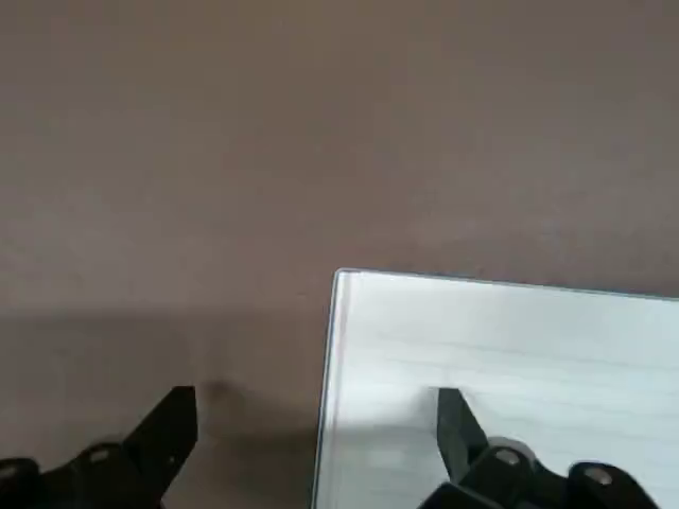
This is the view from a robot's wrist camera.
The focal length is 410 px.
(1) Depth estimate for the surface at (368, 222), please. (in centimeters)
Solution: 16.3
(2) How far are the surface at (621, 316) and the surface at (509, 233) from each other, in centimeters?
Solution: 4.8
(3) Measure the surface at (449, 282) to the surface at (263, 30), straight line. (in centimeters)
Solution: 12.6
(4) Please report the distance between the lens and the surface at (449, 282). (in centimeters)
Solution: 15.0
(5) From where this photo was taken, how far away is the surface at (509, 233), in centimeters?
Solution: 16.2
